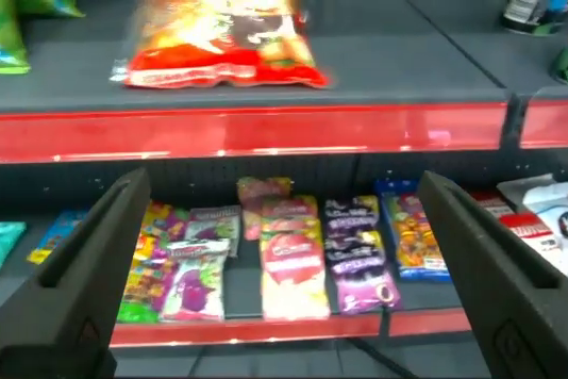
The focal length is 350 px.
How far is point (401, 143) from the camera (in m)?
0.30
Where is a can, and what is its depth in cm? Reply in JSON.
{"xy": [533, 17], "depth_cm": 38.2}
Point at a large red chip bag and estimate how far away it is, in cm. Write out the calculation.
Pixel: (214, 42)
Opposite edges: (138, 44), (306, 44)
Apparent size = 306 - 138 = 168 px
Real size ≈ 14.9 cm
Distance = focal length × real size / apparent size = 350 × 14.9 / 168 = 31.0 cm
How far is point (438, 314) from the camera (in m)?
0.60
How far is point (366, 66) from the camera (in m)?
0.34
